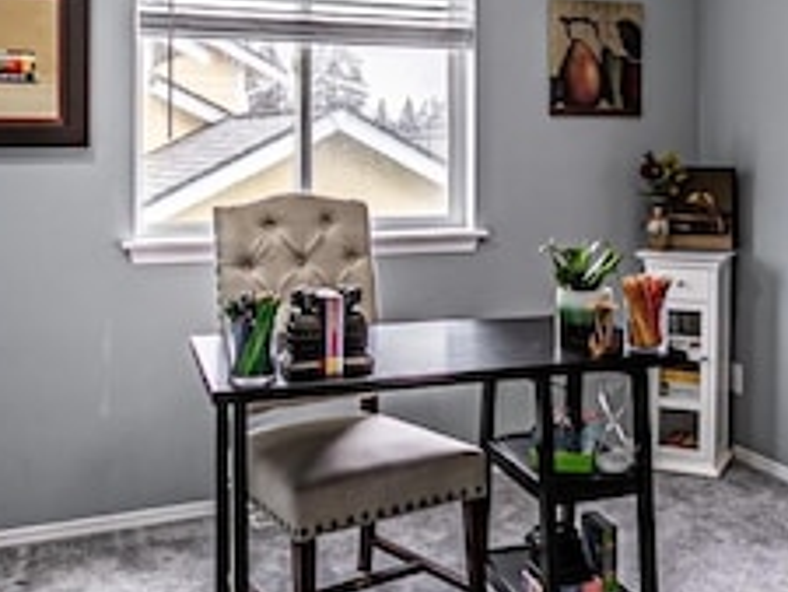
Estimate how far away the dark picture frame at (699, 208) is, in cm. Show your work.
Edge pixels: (703, 165), (703, 251)
True size: about 33.7 cm
Size in the image = 251 - 165 = 86 px
Focal length: about 1100 px
Depth = focal length * true size / size in the image = 1100 * 33.7 / 86 = 431.0 cm
